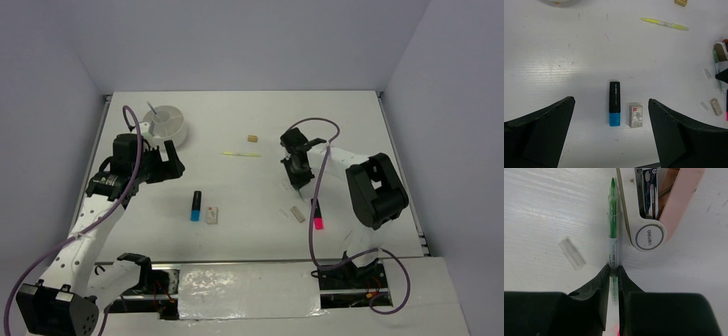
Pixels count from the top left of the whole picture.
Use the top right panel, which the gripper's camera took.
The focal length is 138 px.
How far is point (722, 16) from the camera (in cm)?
41.6
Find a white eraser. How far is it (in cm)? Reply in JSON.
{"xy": [635, 115], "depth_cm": 33.5}
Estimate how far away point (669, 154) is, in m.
0.090
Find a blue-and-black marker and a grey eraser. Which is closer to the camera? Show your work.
Blue-and-black marker: at (614, 103), depth ≈ 31.8 cm
Grey eraser: at (716, 106), depth ≈ 41.8 cm
Comparison: 31.8 < 41.8
Closer to the camera: blue-and-black marker
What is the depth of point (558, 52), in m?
0.291
